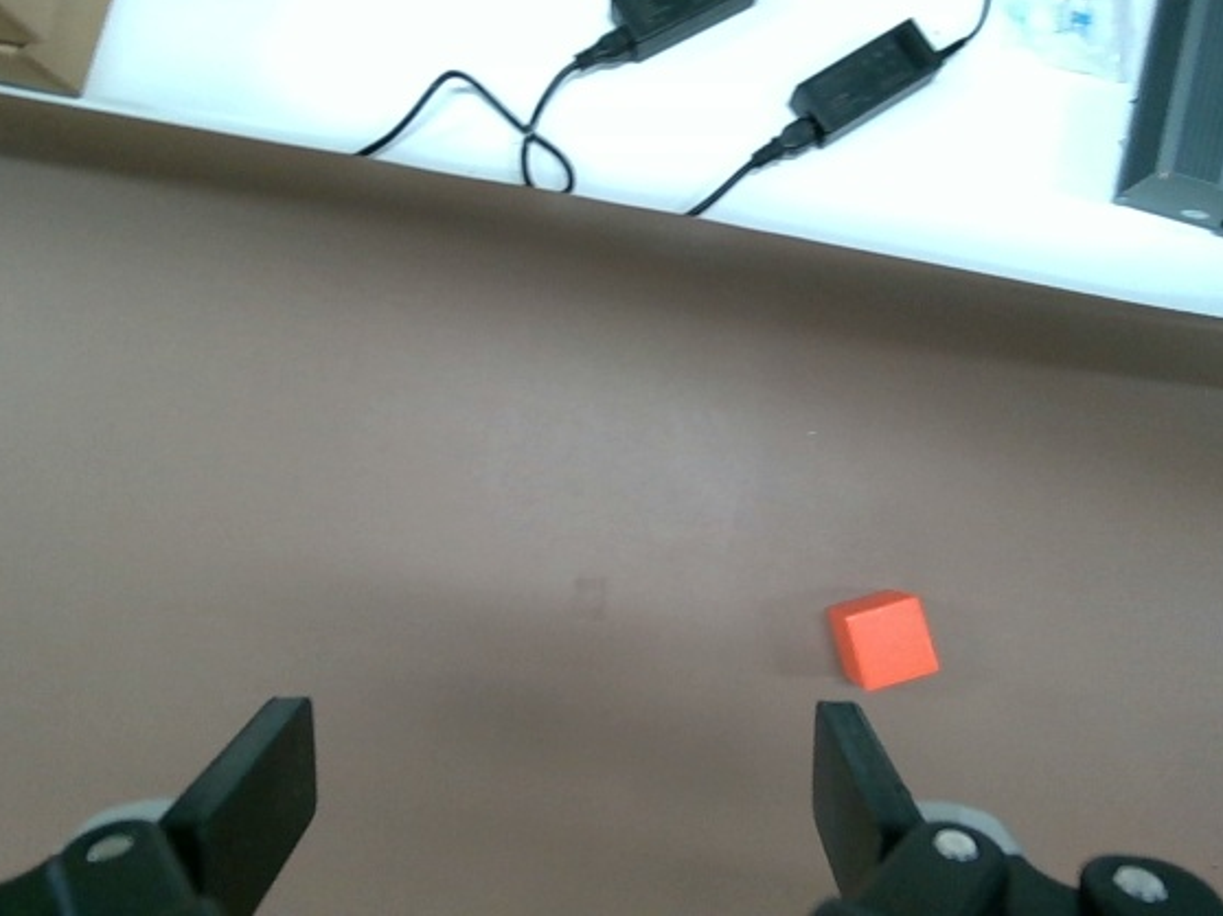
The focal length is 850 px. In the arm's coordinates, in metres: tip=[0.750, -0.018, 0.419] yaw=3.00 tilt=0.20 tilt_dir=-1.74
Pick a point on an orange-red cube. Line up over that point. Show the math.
Orange-red cube: pixel (879, 630)
Where the gripper would land: (605, 557)
Offset right in the image ≈ 0.174 m
Offset up in the image ≈ -0.045 m
Image right, in the arm's axes = (cos(yaw), sin(yaw)) = (cos(3.00), sin(3.00)) = (-0.990, 0.141)
Image up, in the arm's axes = (-sin(yaw), cos(yaw)) = (-0.141, -0.990)
Move = offset right × image right + offset up × image up = 0.174 × (-0.990, 0.141) + (-0.045) × (-0.141, -0.990) = (-0.166, 0.069) m
New position = tip + move = (0.750, -0.018) + (-0.166, 0.069) = (0.584, 0.051) m
Length of the move = √((-0.166)² + 0.069²) = 0.180 m
Lined up before the move (within 0.02 m)? 0.180 ≥ 0.02, so no
